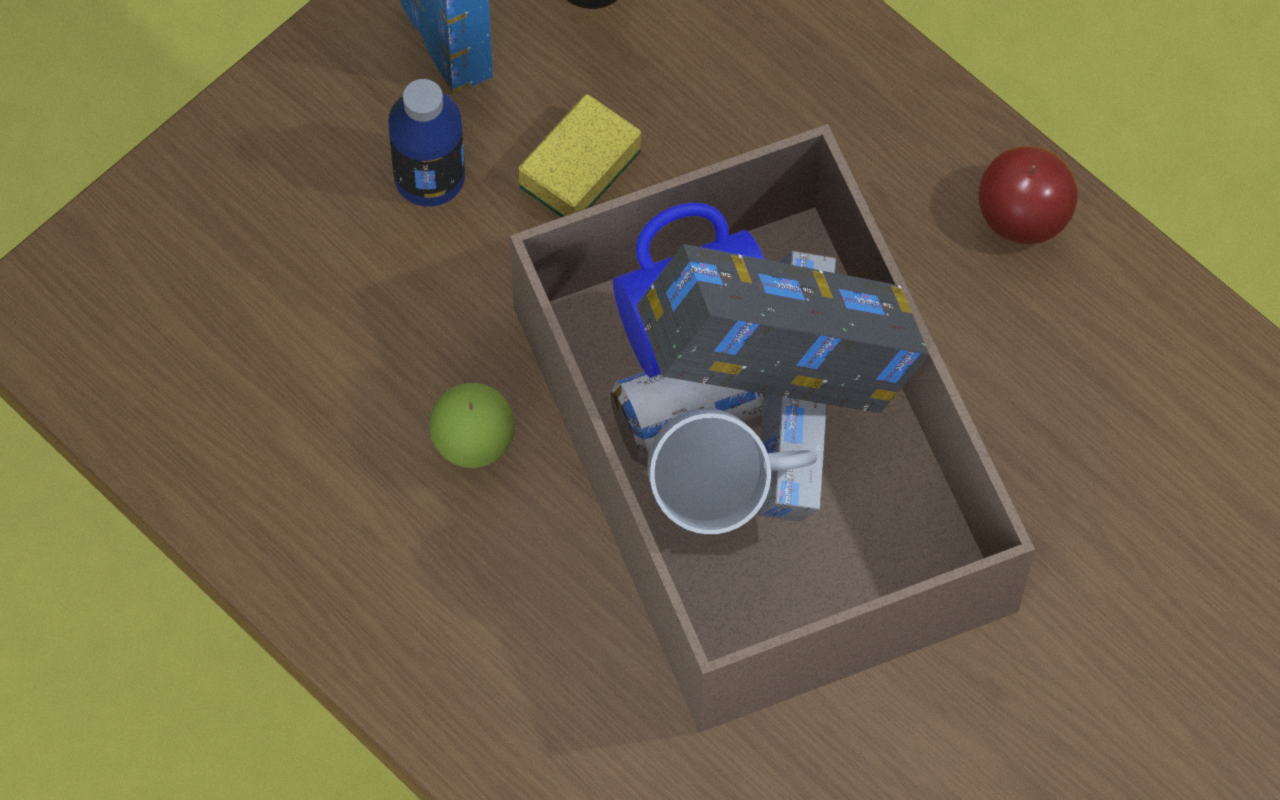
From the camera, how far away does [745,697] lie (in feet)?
9.127

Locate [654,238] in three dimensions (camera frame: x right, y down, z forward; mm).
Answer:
(11, -125, 2935)

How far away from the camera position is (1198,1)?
3.908 metres

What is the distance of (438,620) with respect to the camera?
284.7 centimetres

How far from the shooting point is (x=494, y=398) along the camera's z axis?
9.405 feet

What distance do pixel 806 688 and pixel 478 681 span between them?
244 millimetres

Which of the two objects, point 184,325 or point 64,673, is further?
point 64,673

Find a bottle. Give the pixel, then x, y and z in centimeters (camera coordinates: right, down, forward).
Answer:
[426,145], at (-16.4, -19.6, 291.6)

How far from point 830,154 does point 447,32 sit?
0.318 meters

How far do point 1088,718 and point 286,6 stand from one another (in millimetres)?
1433

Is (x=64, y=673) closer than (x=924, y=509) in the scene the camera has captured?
No

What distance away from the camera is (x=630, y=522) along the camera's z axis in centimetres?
277.7

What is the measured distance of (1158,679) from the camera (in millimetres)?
2832

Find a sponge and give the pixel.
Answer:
(580,158)

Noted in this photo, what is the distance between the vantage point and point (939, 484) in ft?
9.501

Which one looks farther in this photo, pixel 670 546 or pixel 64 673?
pixel 64 673

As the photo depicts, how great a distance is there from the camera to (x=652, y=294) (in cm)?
273.8

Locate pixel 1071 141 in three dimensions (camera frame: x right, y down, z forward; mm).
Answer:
(436, -261, 3836)

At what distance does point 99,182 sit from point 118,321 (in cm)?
12.5
